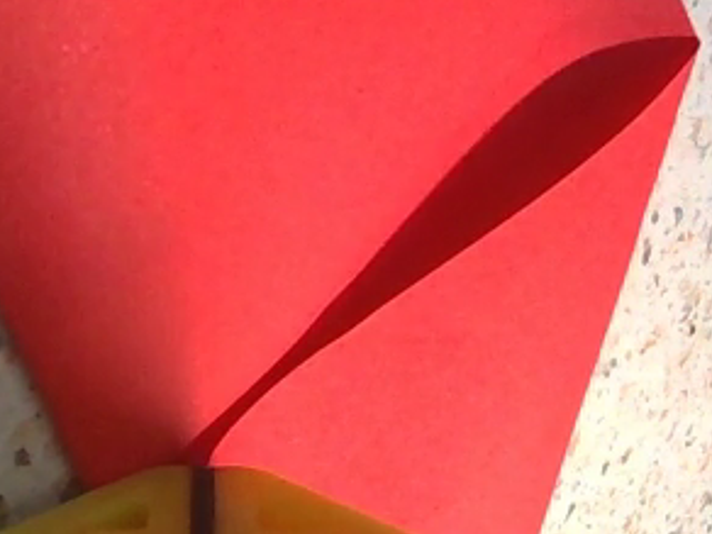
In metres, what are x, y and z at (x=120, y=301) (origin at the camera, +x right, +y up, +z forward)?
(-0.020, -0.003, 0.081)

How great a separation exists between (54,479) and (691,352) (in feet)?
0.422

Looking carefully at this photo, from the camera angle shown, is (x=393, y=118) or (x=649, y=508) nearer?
(x=393, y=118)

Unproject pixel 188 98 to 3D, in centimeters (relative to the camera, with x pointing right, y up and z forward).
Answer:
(-1.4, 1.5, 8.1)

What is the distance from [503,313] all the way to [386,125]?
36 millimetres

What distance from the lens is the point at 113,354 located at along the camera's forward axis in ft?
0.269

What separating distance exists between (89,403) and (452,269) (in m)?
0.050

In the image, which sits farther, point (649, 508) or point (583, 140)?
point (649, 508)

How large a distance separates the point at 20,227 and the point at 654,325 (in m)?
0.121

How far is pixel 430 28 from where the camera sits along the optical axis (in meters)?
0.102

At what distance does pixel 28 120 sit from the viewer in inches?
2.73

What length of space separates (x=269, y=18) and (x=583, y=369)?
85 millimetres

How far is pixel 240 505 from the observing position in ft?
0.269

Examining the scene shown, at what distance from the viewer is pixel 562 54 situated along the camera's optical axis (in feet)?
0.398

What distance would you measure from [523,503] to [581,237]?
3.9cm

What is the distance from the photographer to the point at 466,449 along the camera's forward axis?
12.9 cm

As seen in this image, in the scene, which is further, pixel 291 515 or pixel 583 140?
pixel 583 140

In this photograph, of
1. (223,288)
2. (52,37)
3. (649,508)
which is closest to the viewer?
(52,37)

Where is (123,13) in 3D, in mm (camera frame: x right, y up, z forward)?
(-19, 20, 73)

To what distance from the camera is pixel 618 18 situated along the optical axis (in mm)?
129

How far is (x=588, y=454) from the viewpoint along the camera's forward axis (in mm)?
161

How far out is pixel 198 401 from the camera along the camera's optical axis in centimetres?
9.1

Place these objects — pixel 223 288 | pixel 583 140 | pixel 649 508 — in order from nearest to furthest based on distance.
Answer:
pixel 223 288 → pixel 583 140 → pixel 649 508
